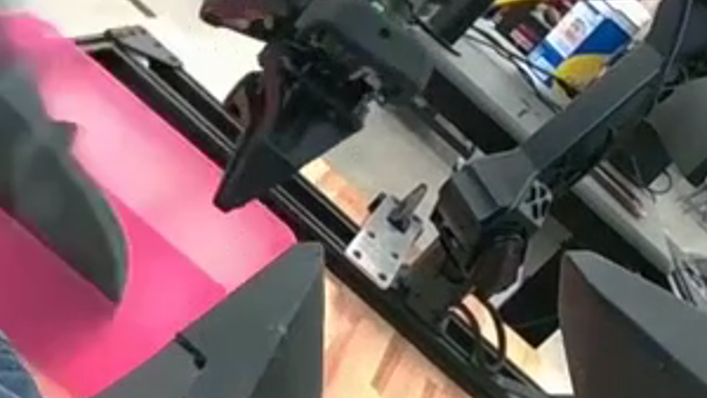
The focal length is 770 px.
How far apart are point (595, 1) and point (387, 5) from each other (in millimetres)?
892

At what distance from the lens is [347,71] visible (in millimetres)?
386

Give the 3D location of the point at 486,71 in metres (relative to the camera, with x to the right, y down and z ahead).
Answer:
(0.190, -0.182, 1.075)

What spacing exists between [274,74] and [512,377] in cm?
42.4

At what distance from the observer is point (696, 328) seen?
79 millimetres

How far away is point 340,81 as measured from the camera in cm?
39.6

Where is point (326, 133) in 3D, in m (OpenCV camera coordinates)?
(-0.014, -0.036, 0.410)

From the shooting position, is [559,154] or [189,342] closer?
[189,342]

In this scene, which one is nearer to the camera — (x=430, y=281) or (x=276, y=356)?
(x=276, y=356)

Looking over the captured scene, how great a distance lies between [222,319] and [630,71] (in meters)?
0.598

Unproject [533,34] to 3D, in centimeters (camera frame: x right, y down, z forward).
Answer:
(30.1, -27.6, 124.7)

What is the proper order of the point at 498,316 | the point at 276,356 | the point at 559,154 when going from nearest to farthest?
the point at 276,356
the point at 559,154
the point at 498,316

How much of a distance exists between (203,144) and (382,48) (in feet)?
1.219

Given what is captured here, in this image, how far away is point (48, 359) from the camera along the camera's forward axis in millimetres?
397

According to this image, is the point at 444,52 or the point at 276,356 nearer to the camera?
the point at 276,356

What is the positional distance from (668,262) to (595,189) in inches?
5.10

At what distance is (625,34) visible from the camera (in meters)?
1.157

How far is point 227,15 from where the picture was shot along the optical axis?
42.4 centimetres

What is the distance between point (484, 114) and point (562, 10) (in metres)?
0.371

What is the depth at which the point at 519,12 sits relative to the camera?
4.154 ft

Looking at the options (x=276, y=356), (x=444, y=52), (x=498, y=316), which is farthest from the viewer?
(x=444, y=52)

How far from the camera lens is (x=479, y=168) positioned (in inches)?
25.48

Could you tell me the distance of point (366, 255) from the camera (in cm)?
70.4
